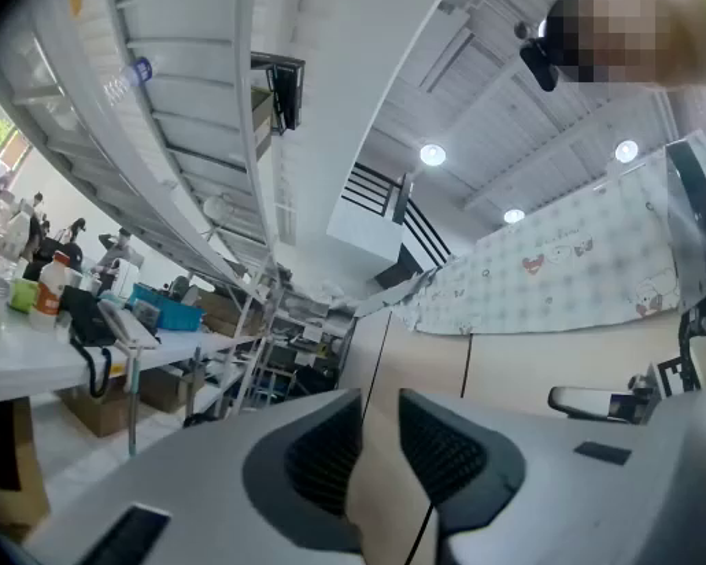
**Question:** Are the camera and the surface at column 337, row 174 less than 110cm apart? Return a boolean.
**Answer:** False

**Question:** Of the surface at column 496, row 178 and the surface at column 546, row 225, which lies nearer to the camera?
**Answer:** surface at column 546, row 225

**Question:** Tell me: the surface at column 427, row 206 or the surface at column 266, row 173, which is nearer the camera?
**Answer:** surface at column 266, row 173

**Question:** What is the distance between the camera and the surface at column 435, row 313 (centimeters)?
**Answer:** 98

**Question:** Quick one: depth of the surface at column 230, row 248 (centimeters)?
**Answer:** 222

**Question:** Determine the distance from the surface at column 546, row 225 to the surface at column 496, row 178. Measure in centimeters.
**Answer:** 535

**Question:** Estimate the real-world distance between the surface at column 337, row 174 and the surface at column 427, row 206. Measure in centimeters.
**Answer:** 401

